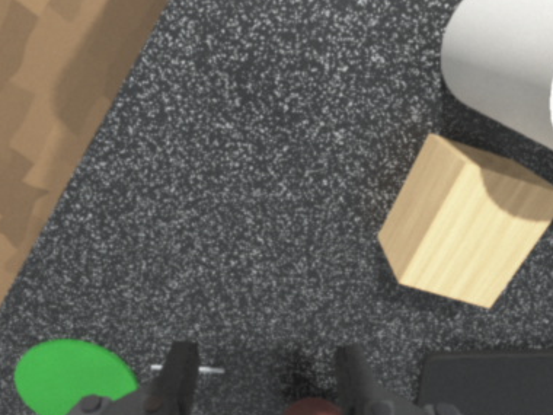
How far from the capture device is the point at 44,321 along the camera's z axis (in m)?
0.301

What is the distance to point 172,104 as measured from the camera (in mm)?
238

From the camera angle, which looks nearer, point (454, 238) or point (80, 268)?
point (454, 238)

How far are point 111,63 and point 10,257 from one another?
62.9 cm

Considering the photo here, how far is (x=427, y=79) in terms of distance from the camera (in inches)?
9.27

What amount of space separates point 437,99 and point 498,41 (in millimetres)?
66

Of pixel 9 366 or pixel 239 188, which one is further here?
pixel 9 366

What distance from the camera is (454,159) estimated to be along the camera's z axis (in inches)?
8.37

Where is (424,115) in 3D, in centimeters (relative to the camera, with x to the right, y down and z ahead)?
(8.1, -5.0, 24.4)

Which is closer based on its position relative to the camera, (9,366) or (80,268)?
(80,268)

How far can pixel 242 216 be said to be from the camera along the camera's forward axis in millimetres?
268

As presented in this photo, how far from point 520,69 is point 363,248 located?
14.6 centimetres

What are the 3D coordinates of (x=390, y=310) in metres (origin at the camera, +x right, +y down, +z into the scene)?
(0.080, 0.073, 0.301)

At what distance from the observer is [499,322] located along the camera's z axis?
0.306m

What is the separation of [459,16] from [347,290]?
17.2 cm

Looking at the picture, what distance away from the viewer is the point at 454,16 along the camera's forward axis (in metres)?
0.220

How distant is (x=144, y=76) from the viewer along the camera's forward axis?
0.231 metres
